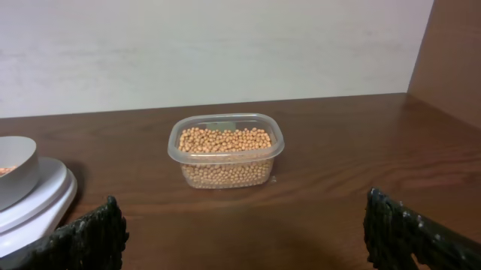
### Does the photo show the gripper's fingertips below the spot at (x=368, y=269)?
no

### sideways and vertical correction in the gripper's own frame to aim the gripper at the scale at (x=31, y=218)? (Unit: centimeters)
left: 24.4 cm, down: 13.7 cm

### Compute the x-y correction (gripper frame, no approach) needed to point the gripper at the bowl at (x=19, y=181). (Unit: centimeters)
left: 25.4 cm, down: 9.5 cm

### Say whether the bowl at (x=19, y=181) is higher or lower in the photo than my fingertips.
higher

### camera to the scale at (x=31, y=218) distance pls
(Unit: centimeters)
28.3 cm

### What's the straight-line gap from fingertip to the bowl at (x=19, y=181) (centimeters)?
31.3 cm

